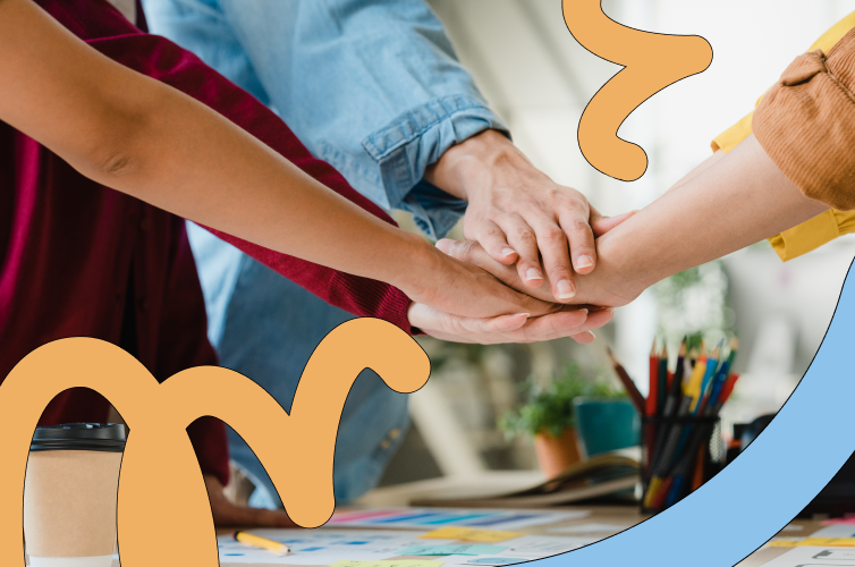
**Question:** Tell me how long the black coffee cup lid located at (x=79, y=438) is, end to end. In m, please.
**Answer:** 0.077 metres

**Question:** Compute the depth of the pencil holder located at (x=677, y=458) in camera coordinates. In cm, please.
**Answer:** 128.1 centimetres

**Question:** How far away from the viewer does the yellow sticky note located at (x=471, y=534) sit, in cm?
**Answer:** 109.3 centimetres

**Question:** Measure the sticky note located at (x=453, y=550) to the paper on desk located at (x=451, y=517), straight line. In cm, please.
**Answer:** 23.9 centimetres

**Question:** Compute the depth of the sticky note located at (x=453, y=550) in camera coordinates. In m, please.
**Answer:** 1.009 metres

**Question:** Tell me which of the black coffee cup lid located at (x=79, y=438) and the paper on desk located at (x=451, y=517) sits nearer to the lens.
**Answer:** the black coffee cup lid

